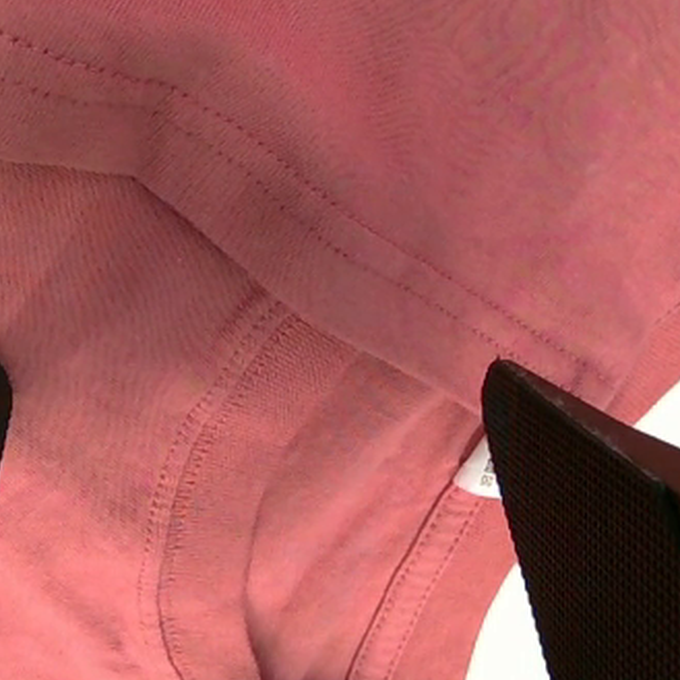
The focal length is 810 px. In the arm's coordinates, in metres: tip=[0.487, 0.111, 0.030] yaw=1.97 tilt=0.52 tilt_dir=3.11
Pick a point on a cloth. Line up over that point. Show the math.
Cloth: pixel (249, 110)
Where the gripper would land: (229, 348)
Gap right in the picture ≈ 0.003 m
Gap up in the picture ≈ 0.048 m
Picture right, in the arm's axes = (cos(yaw), sin(yaw)) = (cos(1.97), sin(1.97)) = (-0.389, 0.921)
Picture up, in the arm's axes = (-sin(yaw), cos(yaw)) = (-0.921, -0.389)
Move = gap right · picture right + gap up · picture up = 0.003 · (-0.389, 0.921) + 0.048 · (-0.921, -0.389) = (-0.045, -0.016) m
New position = tip + move = (0.487, 0.111) + (-0.045, -0.016) = (0.442, 0.095) m
Distance to move = √((-0.045)² + (-0.016)²) = 0.048 m
Lined up already (within 0.02 m)? 0.048 ≥ 0.02, so no
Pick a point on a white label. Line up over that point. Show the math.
White label: pixel (474, 474)
Where the gripper would land: (229, 348)
Gap right in the picture ≈ 0.057 m
Gap up in the picture ≈ -0.039 m
Picture right, in the arm's axes = (cos(yaw), sin(yaw)) = (cos(1.97), sin(1.97)) = (-0.389, 0.921)
Picture up, in the arm's axes = (-sin(yaw), cos(yaw)) = (-0.921, -0.389)
Move = gap right · picture right + gap up · picture up = 0.057 · (-0.389, 0.921) + (-0.039) · (-0.921, -0.389) = (0.014, 0.068) m
New position = tip + move = (0.487, 0.111) + (0.014, 0.068) = (0.501, 0.179) m
Distance to move = √(0.014² + 0.068²) = 0.069 m
Lined up already (within 0.02 m)? 0.069 ≥ 0.02, so no
